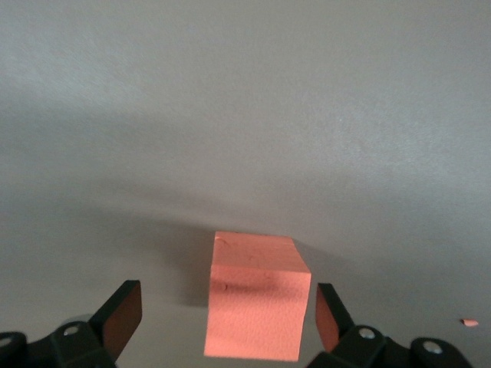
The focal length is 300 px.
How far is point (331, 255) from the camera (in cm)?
23.2
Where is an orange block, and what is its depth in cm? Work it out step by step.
Location: (257, 307)
Edge pixels: (208, 293), (307, 301)
Apparent size = sqrt((307 - 208)^2 + (301 - 293)^2) = 99 px
True size: about 5.7 cm
Depth = focal length * true size / apparent size = 300 * 5.7 / 99 = 17.3 cm
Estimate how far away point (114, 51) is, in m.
0.20
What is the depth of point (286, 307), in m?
0.17
